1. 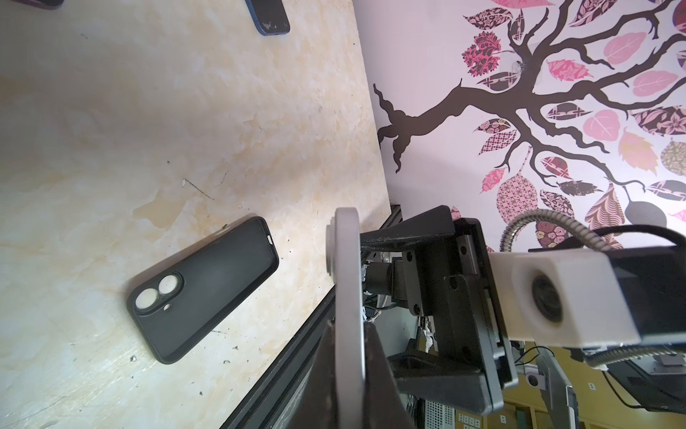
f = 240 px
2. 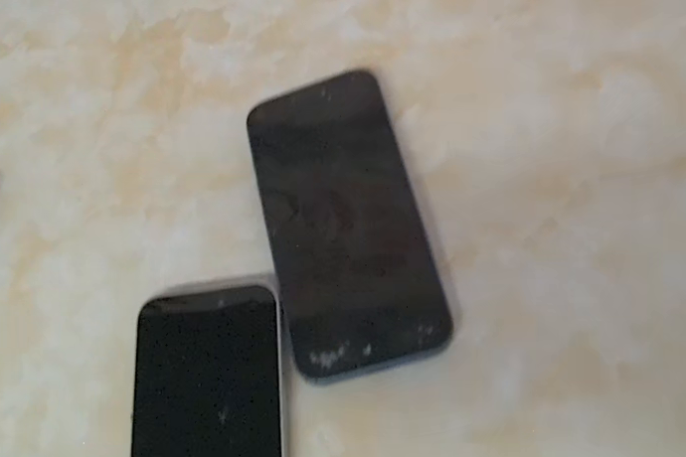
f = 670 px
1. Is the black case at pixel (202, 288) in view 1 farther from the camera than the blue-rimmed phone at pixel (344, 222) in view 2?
no
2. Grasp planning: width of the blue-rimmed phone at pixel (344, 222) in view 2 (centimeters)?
about 7.0 cm
